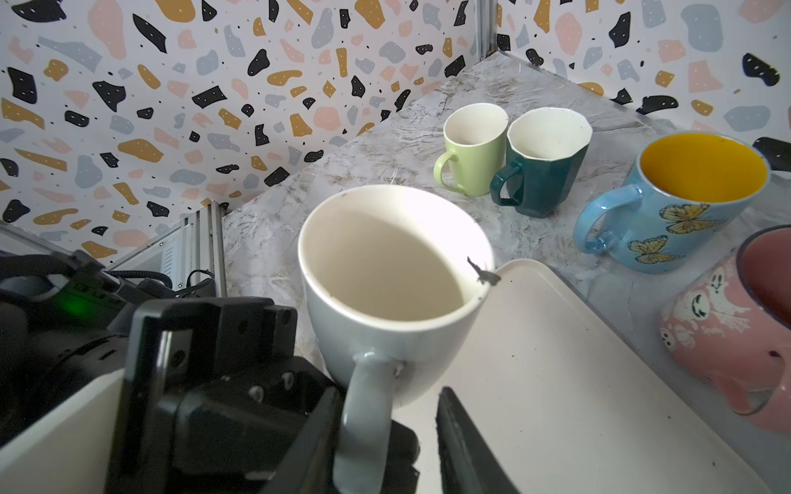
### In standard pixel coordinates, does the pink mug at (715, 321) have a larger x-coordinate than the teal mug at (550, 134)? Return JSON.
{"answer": "yes"}

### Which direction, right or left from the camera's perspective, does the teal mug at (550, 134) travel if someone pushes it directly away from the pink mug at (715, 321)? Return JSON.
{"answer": "left"}

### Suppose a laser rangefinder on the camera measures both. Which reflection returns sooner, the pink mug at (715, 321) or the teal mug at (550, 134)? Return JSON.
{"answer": "the pink mug"}

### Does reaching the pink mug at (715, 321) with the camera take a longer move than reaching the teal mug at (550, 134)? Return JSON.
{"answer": "no"}

